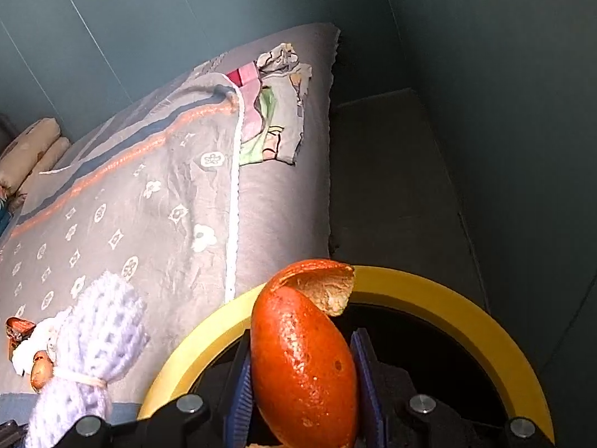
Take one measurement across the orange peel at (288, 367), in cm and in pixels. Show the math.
True span ~ 3.1 cm
Edge pixels: (251, 365), (356, 373)
Span in the image = sqrt((356 - 251)**2 + (373 - 365)**2) = 105 px
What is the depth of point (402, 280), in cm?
21.9
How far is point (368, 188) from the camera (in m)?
1.13
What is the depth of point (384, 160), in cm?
119.8
